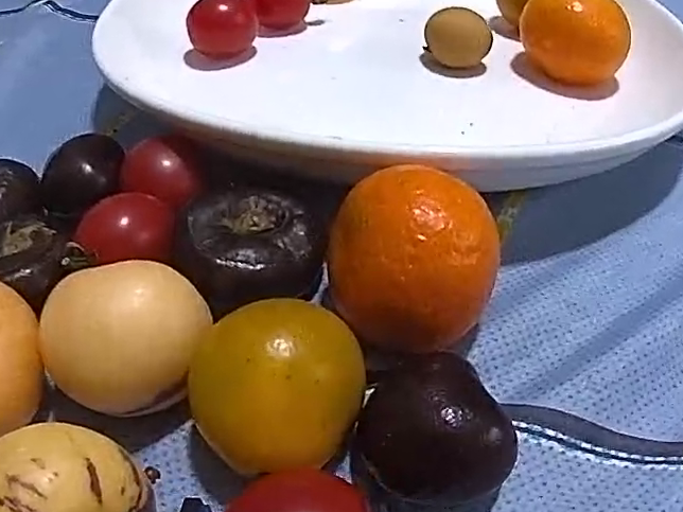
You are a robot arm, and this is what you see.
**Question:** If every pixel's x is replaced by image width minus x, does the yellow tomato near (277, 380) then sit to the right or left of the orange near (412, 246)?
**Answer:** right

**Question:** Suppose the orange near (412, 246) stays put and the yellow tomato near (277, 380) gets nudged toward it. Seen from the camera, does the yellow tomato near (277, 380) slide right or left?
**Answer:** right

